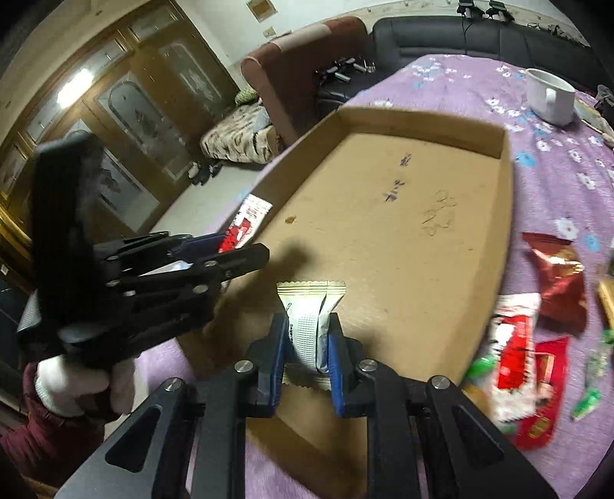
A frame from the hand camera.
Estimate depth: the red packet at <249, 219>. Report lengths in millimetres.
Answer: 172 millimetres
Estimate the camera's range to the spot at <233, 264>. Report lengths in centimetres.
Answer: 13.9 centimetres
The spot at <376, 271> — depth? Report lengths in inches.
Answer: 6.3 inches
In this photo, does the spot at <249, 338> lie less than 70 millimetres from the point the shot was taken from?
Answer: no
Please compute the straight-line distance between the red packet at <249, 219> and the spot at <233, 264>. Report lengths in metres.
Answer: 0.046 metres
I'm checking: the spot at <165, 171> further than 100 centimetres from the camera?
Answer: yes
